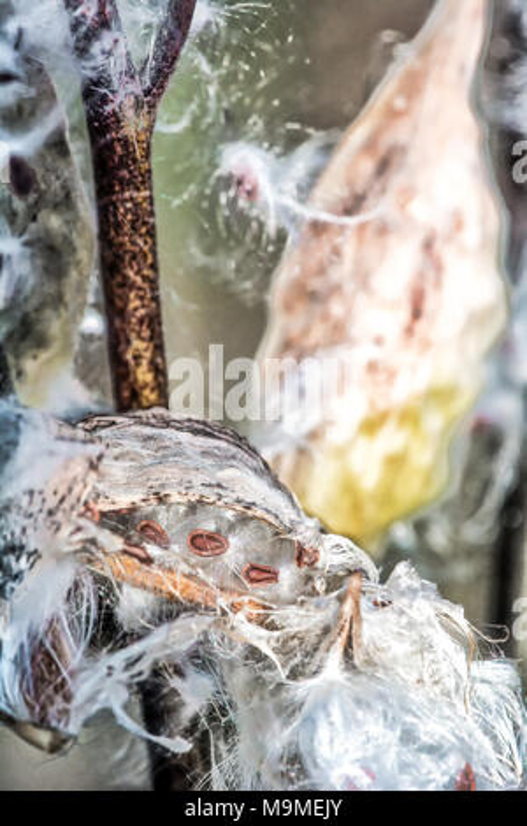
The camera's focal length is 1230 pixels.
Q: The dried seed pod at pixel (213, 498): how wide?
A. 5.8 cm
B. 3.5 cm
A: B
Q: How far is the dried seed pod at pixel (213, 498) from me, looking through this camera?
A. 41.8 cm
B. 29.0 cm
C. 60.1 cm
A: B
